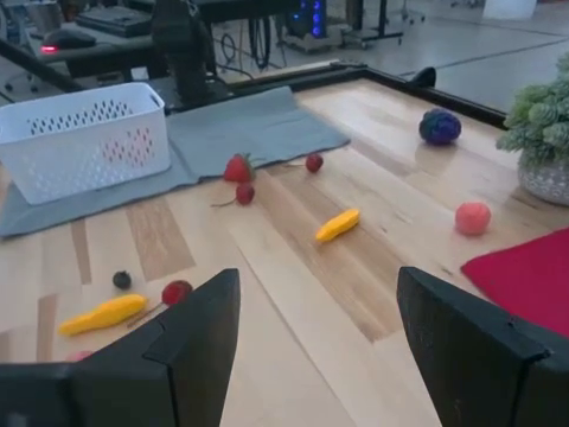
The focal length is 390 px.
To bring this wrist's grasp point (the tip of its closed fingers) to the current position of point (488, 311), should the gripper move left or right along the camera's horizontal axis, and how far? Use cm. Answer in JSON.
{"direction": "right", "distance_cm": 3.0}

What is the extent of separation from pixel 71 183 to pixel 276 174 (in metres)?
0.244

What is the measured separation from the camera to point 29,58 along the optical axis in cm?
53.9

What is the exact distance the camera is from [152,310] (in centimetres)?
30.9

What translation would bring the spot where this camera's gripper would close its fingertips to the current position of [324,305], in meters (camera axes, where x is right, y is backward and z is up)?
(0.021, -0.198, -0.055)

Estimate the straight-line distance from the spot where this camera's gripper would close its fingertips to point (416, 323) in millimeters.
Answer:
28

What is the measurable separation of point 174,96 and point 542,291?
2.063 feet

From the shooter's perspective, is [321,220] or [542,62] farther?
[542,62]

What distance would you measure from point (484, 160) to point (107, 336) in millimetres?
473

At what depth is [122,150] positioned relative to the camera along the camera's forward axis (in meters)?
0.456

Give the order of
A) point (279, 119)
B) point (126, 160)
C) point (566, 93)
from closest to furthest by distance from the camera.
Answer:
point (566, 93) → point (126, 160) → point (279, 119)

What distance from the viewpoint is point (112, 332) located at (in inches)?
11.53

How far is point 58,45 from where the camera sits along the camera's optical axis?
89.3 centimetres

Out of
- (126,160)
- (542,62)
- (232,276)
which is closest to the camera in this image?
(232,276)

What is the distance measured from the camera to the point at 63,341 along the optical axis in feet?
0.946

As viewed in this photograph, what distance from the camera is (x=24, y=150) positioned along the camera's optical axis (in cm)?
40.6

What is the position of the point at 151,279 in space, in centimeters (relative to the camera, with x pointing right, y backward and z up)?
(-11.9, -34.1, -5.9)

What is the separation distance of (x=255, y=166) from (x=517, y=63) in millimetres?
4324

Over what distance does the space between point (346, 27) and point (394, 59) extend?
3.867 ft

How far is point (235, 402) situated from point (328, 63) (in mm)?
784

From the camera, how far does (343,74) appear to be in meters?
0.810

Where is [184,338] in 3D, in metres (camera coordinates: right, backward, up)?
(-0.017, -0.065, -0.021)

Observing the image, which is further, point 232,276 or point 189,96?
point 189,96

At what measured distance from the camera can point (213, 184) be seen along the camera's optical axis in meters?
0.474

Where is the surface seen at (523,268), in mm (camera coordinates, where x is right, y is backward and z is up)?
(202, -323, -47)

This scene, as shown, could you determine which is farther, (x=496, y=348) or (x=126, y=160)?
(x=126, y=160)

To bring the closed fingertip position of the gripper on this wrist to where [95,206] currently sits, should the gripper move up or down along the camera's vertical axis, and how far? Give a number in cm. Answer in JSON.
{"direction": "up", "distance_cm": 2.7}
